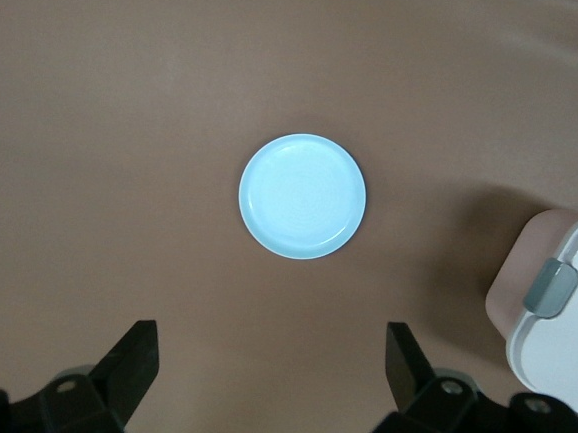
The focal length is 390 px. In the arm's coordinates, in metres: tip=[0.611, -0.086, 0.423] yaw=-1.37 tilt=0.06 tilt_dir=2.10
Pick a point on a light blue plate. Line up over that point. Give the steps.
Light blue plate: at (303, 192)
Going straight down, the gripper lands at: (306, 208)
Gap right in the image ≈ -0.003 m
Gap up in the image ≈ 0.023 m
Image right, in the arm's axes = (cos(yaw), sin(yaw)) = (cos(-1.37), sin(-1.37)) = (0.199, -0.980)
Image up, in the arm's axes = (-sin(yaw), cos(yaw)) = (0.980, 0.199)
Move = gap right * image right + gap up * image up = -0.003 * (0.199, -0.980) + 0.023 * (0.980, 0.199) = (0.022, 0.008) m
Goal = tip + move = (0.611, -0.086) + (0.022, 0.008) = (0.633, -0.078) m
Distance to move = sqrt(0.022^2 + 0.008^2) = 0.023 m
Lined up already (within 0.02 m)? 0.023 >= 0.02, so no
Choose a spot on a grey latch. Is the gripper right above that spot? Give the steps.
Grey latch: at (556, 282)
Going straight down, the gripper lands at: (306, 208)
Gap right in the image ≈ 0.280 m
Gap up in the image ≈ -0.065 m
Image right, in the arm's axes = (cos(yaw), sin(yaw)) = (cos(-1.37), sin(-1.37)) = (0.199, -0.980)
Image up, in the arm's axes = (-sin(yaw), cos(yaw)) = (0.980, 0.199)
Move = gap right * image right + gap up * image up = 0.280 * (0.199, -0.980) + (-0.065) * (0.980, 0.199) = (-0.008, -0.287) m
Goal = tip + move = (0.611, -0.086) + (-0.008, -0.287) = (0.603, -0.373) m
Distance to move = sqrt((-0.008)^2 + (-0.287)^2) = 0.287 m
Lined up (within 0.02 m)? 0.287 >= 0.02, so no
